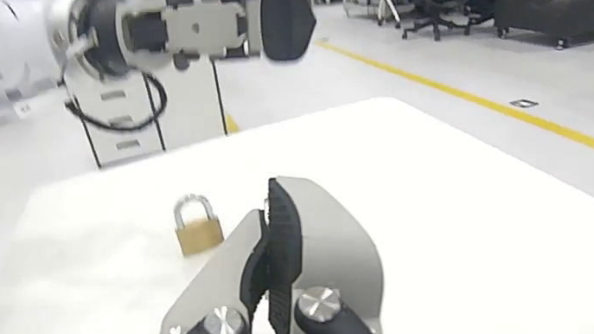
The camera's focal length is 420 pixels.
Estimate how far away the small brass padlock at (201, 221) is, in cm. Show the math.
True size ≈ 4.5 cm
Edge pixels: (175, 230), (217, 216)
Size in the image = √((217 − 175)² + (230 − 216)²) = 44 px
Depth = focal length × true size ÷ size in the image = 420 × 4.5 ÷ 44 = 43.0 cm
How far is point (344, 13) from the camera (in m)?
5.95
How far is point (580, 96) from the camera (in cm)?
238.9
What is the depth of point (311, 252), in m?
0.10
